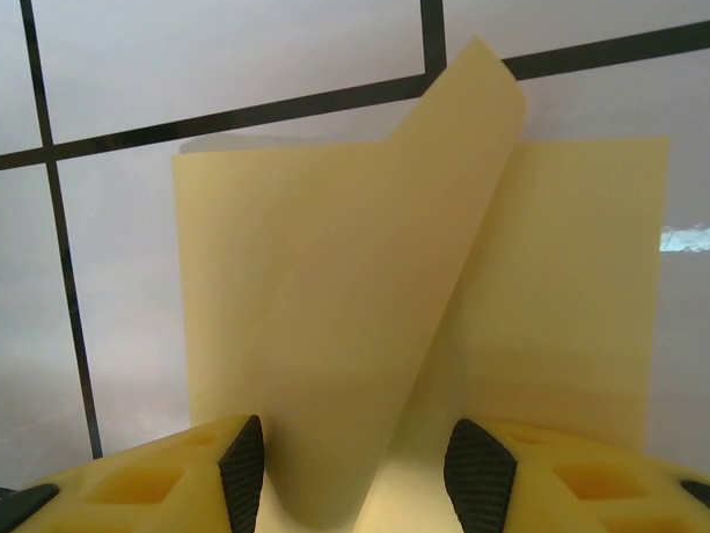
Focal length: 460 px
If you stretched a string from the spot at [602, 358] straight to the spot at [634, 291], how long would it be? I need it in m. 0.012 m.
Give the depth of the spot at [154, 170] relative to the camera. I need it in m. 0.099 m.
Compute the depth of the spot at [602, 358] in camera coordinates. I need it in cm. 7.4 cm.
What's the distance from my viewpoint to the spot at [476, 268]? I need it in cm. 7.9 cm.
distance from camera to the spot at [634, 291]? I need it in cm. 7.1 cm.
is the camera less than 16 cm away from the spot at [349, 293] Yes.
